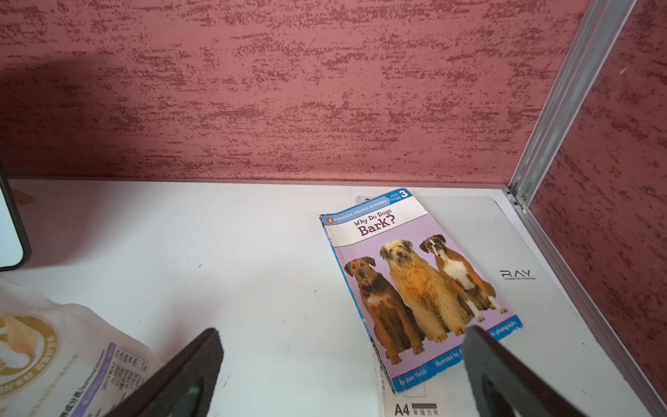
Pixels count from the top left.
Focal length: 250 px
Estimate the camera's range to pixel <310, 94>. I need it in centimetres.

About 42.9 centimetres from the camera.

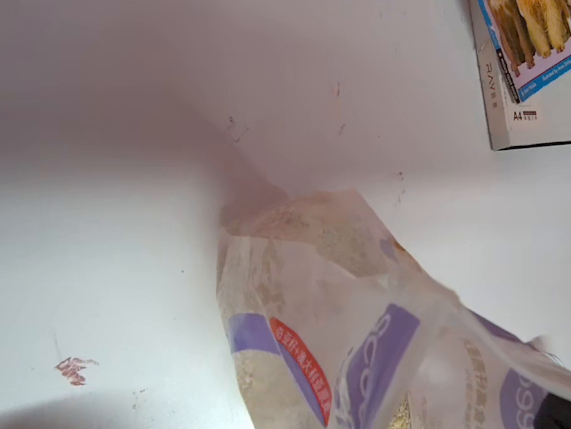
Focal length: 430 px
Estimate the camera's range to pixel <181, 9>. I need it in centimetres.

About 28.4 centimetres from the camera.

